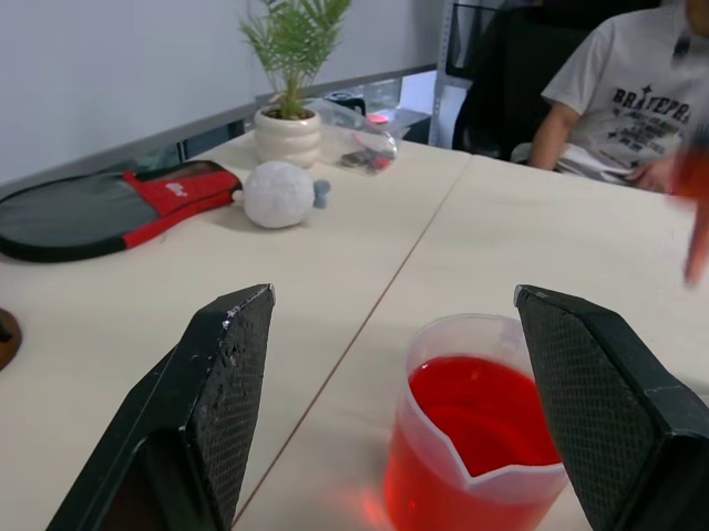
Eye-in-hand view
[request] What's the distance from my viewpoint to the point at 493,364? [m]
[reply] The point at 493,364 sits about 0.232 meters away.
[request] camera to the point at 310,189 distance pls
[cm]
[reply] Around 48.1 centimeters.
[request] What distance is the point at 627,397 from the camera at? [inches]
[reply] Around 2.5 inches.
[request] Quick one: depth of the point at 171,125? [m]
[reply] 0.806 meters.
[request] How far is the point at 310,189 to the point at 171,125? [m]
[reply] About 0.471 meters apart.
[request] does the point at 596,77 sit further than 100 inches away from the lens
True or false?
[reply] False.
